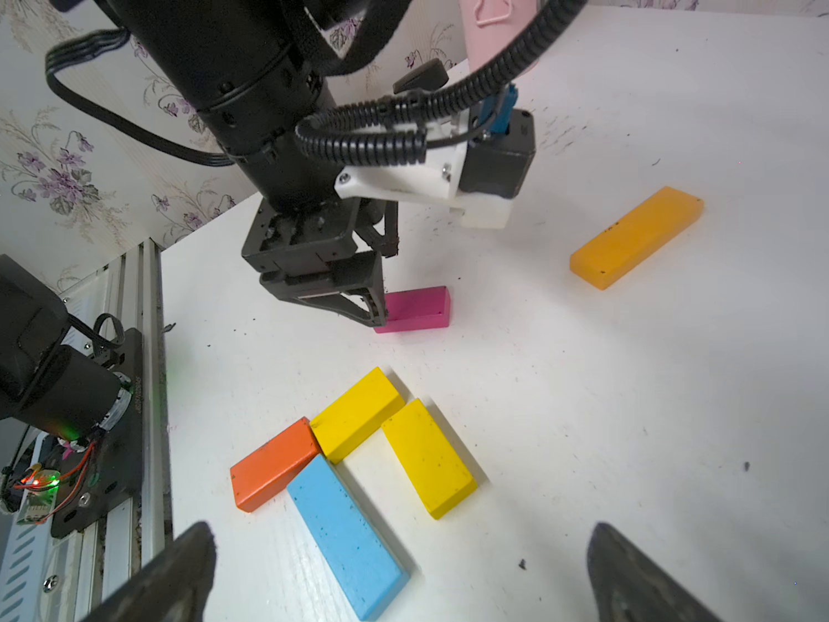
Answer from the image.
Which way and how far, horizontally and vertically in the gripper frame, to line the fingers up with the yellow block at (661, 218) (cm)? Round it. The in-plane displacement from the gripper axis to the yellow block at (661, 218) amounts to 19 centimetres to the right and 4 centimetres up.
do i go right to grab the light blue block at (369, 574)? No
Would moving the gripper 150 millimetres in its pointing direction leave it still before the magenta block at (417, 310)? Yes
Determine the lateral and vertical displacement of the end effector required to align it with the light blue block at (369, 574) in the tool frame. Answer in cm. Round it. Shift 1 centimetre to the left and 10 centimetres down.
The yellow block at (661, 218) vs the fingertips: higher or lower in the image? In the image, the yellow block at (661, 218) appears higher than the fingertips.
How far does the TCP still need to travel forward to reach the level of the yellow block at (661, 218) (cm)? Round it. Looks like 20 centimetres.
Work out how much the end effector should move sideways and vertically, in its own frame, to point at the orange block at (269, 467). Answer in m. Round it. The in-plane displacement from the gripper axis to the orange block at (269, 467) amounts to 0.08 metres to the left and 0.10 metres down.
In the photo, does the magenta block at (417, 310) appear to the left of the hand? No
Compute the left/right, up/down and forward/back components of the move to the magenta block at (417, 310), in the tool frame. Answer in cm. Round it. Using the gripper's own axes, the move from the fingertips to the magenta block at (417, 310) is 2 centimetres to the right, 3 centimetres down and 20 centimetres forward.
